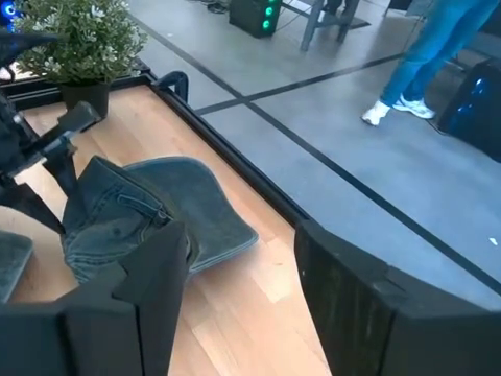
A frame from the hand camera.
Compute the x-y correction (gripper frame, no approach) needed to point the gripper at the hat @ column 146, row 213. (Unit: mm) 85 millimetres left, 122 millimetres down
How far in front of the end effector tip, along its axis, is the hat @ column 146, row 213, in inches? About 11.3 inches
